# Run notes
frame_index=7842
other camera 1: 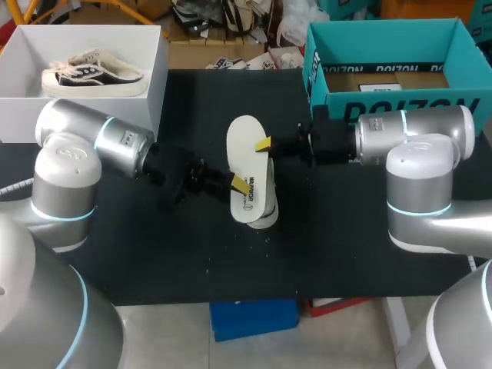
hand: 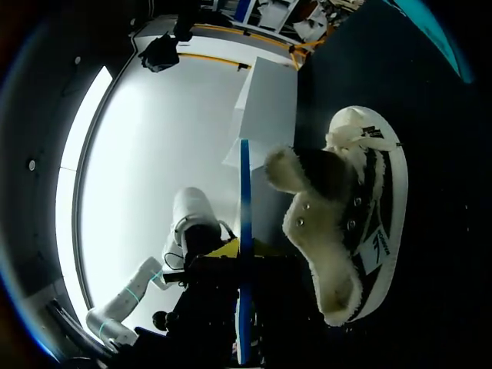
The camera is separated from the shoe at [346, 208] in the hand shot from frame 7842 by 9.7 centimeters.
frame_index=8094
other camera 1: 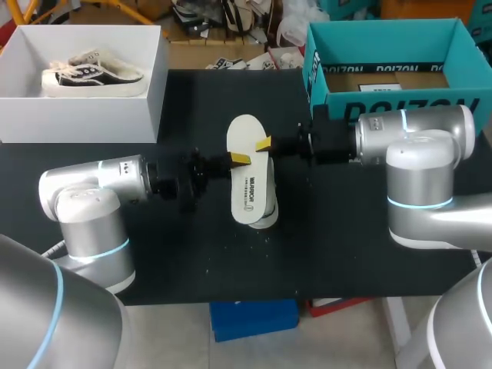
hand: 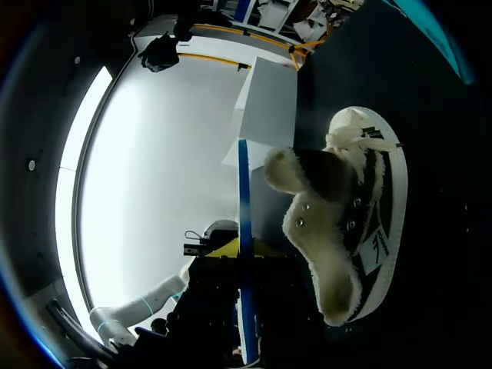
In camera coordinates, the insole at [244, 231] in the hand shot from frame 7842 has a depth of 9.9 centimeters.
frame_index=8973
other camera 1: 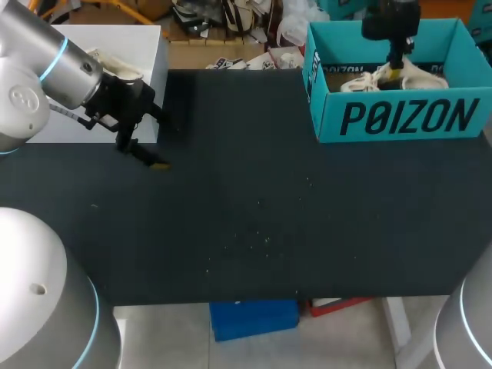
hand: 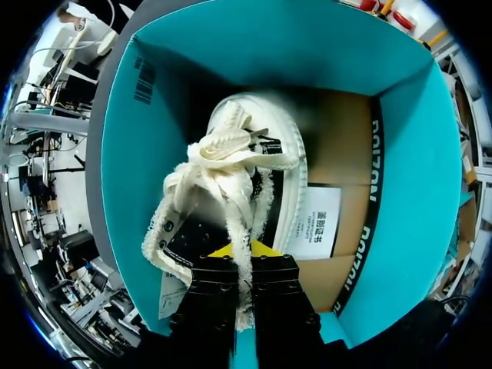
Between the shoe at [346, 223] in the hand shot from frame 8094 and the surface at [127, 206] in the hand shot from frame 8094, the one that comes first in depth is the shoe at [346, 223] in the hand shot from frame 8094.
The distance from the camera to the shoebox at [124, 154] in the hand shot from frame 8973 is 9.6 centimeters.
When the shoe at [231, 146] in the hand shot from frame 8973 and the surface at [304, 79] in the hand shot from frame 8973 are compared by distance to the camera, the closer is the shoe at [231, 146] in the hand shot from frame 8973.
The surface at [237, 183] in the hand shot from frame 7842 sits 156.7 centimeters from the camera.
